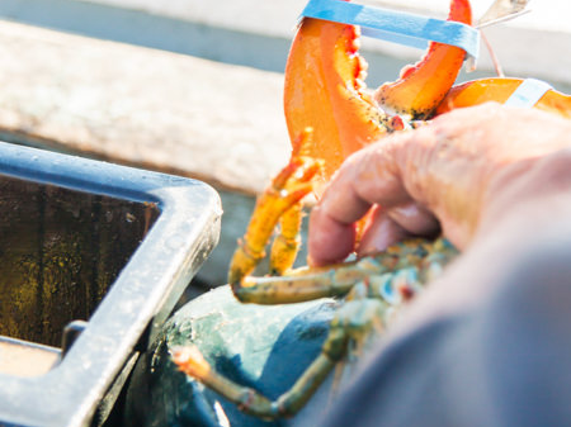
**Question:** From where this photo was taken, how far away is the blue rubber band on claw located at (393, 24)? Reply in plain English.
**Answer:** From the look of it, the blue rubber band on claw located at (393, 24) is 752mm from the camera.

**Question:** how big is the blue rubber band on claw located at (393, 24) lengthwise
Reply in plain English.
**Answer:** Measured end to end, the blue rubber band on claw located at (393, 24) is approximately 80mm.

